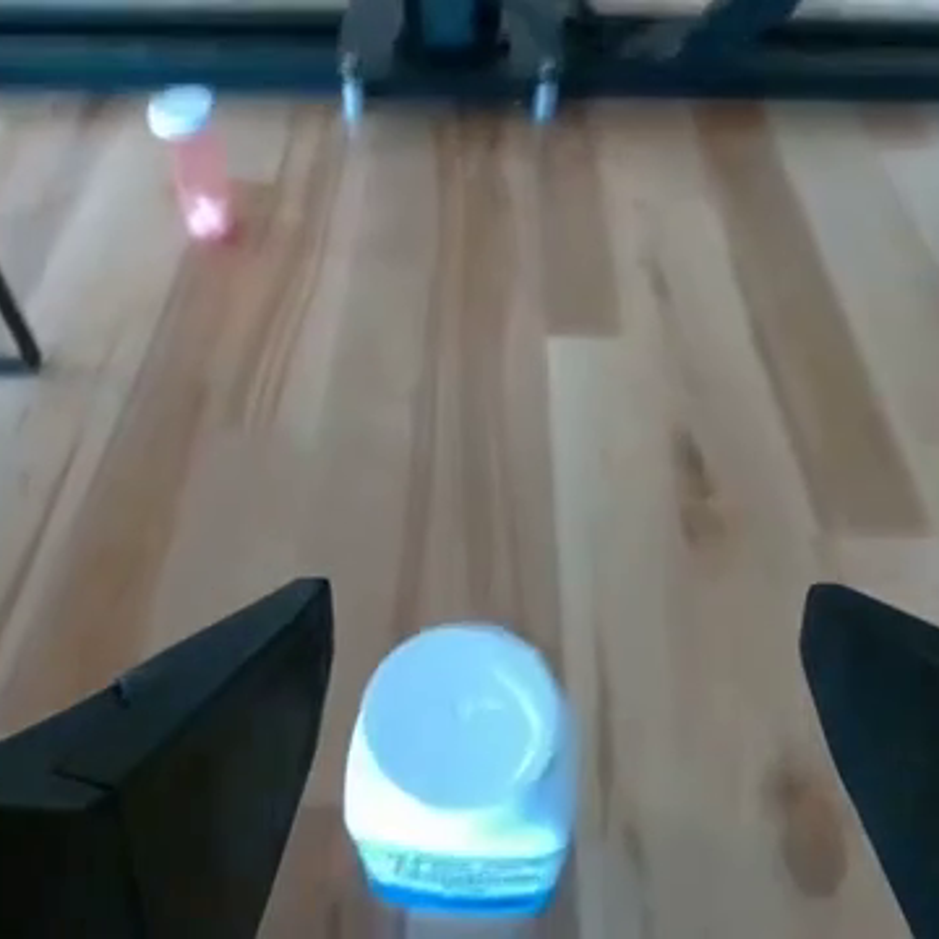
up or down in the picture so the gripper points at the white bottle seen at [465, 755]
down

What is the remaining forward travel for the fingers to reach the pink bottle seen at [181, 108]?
287 mm

What direction, left or right, puts the gripper in line with the white bottle seen at [465, 755]?
left

Estimate how far the pink bottle seen at [181, 108] sits to the left or right of the gripper tips.
left 149 mm

How far is the white bottle seen at [465, 755] from me, looking through this camera?
159 mm

In the end effector's frame, what's the up/down move from the current aim to the pink bottle seen at [181, 108]?
up 81 mm

